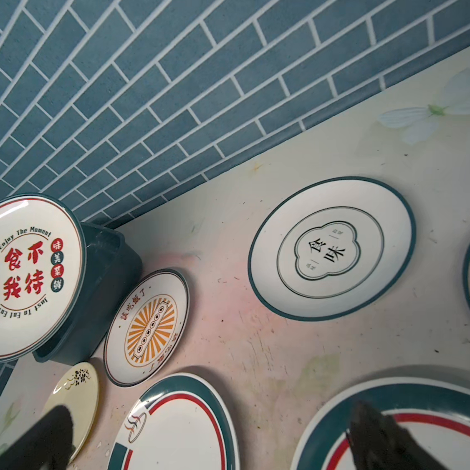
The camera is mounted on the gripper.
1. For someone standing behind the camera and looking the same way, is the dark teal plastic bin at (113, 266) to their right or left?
left
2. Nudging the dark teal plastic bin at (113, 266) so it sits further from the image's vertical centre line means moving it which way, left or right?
left
